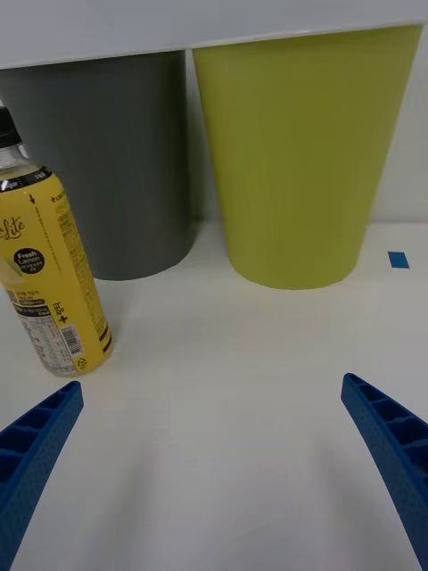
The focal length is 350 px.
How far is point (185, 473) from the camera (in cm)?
22.6
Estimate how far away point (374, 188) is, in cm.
33.6
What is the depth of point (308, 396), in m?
0.267
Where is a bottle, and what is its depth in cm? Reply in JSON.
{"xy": [44, 262], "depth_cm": 23.9}
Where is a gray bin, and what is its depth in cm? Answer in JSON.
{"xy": [119, 147], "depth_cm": 32.9}
